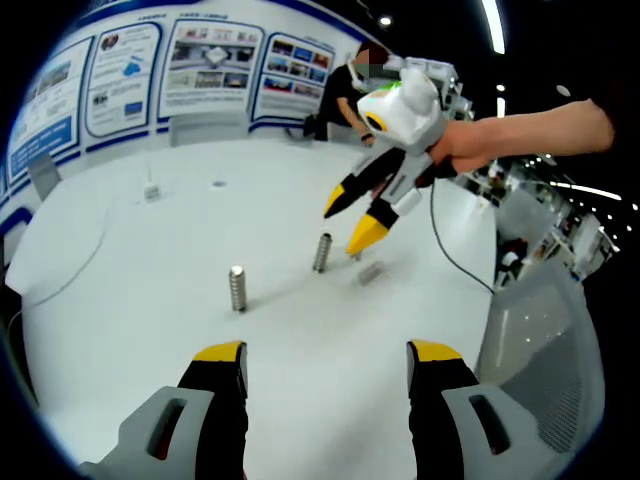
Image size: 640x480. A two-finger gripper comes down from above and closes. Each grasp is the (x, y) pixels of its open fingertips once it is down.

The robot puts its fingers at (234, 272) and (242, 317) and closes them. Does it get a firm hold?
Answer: Yes

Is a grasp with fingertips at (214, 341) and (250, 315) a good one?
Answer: No

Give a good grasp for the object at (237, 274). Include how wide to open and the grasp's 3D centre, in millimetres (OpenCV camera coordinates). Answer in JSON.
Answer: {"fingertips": [[217, 291], [260, 295]], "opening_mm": 44, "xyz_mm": [-83, 47, 193]}

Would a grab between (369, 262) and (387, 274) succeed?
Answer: Yes

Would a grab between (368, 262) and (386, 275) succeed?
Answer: Yes

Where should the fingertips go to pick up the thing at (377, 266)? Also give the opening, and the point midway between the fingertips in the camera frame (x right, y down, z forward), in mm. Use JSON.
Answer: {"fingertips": [[363, 262], [387, 279]], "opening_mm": 45, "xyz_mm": [77, 38, 309]}

